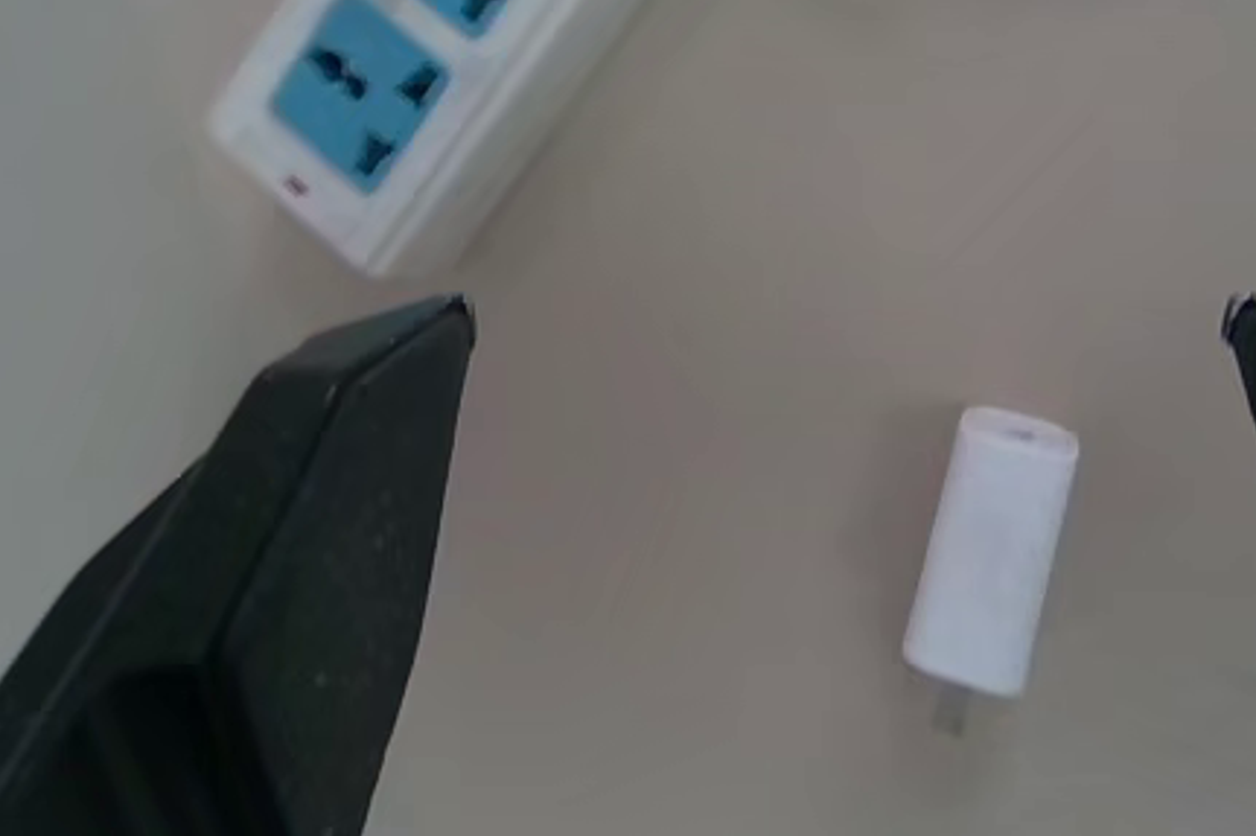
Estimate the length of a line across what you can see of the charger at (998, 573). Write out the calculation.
Real span ≈ 2.2 cm
Opposite edges: (926, 556), (1048, 586)
Apparent span = √((1048 − 926)² + (586 − 556)²) = 126 px
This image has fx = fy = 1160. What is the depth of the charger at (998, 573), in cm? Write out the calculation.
Distance from the camera = focal length × real span / apparent span = 1160 × 2.2 / 126 = 20.3 cm
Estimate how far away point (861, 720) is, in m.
0.24
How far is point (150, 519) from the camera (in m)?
0.07
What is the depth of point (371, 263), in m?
0.24
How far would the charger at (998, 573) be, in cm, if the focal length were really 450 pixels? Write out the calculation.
Distance from the camera = focal length × real span / apparent span = 450 × 2.2 / 126 = 7.9 cm
